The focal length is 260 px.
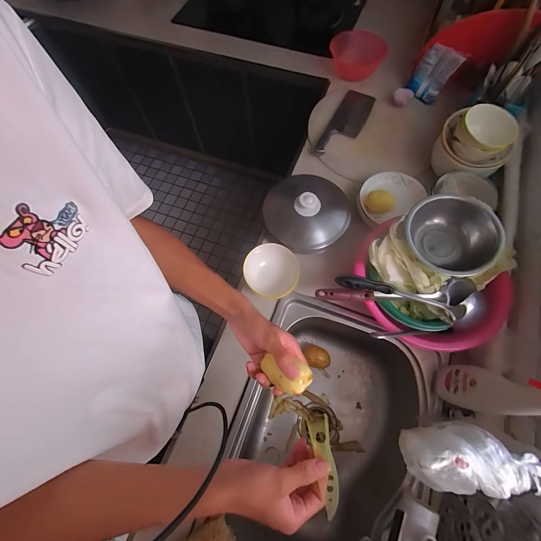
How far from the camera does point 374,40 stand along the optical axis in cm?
86.1

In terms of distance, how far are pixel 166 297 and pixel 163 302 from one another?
1.0 centimetres

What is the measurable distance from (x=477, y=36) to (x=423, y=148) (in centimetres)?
30.2

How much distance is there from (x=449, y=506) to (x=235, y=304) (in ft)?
1.92

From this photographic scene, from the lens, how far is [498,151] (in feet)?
2.13

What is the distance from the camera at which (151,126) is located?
1564 millimetres

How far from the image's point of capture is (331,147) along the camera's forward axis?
82.6 cm

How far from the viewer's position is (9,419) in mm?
238

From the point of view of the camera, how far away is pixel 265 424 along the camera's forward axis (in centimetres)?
74.0

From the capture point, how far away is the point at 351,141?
826mm

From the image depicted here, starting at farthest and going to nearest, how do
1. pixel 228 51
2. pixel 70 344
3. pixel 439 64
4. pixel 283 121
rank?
pixel 283 121, pixel 228 51, pixel 439 64, pixel 70 344

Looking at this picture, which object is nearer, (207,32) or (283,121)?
(207,32)

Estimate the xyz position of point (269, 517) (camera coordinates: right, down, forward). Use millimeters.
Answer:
(-1, 279, 299)

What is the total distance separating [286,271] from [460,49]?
833mm

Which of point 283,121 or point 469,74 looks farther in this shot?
point 283,121

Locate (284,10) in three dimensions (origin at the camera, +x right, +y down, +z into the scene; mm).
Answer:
(53, -961, 977)

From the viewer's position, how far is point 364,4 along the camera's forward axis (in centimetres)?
105.1

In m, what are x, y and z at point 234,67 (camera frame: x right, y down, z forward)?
(-0.140, -0.790, 1.030)

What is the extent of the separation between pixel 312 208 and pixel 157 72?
1.19m

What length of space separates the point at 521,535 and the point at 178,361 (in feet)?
1.95

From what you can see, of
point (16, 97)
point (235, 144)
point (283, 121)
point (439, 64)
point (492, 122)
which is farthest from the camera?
point (235, 144)

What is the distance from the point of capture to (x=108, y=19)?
4.073 feet

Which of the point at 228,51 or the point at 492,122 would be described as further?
the point at 228,51
